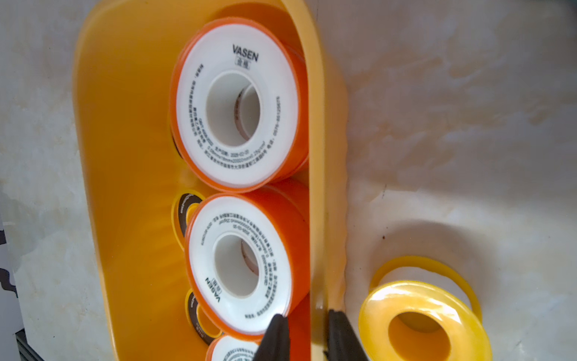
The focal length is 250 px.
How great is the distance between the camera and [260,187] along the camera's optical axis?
132 mm

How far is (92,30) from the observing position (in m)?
0.150

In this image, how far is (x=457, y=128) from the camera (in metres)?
0.115

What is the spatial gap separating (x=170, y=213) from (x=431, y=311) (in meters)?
0.192

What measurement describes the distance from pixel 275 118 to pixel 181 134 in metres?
0.057

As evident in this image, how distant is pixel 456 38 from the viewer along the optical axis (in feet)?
0.365

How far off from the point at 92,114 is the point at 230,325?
15.0 centimetres

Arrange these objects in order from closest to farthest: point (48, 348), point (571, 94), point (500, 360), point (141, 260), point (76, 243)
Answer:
point (571, 94)
point (500, 360)
point (141, 260)
point (76, 243)
point (48, 348)

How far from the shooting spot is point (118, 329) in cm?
18.9

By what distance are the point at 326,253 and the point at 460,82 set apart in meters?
0.098

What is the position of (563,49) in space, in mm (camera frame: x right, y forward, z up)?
(111, 93, 49)

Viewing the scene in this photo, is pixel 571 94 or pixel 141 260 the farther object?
pixel 141 260

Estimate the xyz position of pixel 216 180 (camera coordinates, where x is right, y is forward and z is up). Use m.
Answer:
(-0.036, 0.130, 0.000)

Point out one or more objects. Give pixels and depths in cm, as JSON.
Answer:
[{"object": "storage box", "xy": [121, 123], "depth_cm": 18.4}]

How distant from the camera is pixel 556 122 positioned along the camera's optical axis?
9.7 cm

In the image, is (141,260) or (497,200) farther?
(141,260)

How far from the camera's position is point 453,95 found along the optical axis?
115 millimetres

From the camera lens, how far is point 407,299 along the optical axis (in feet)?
0.375
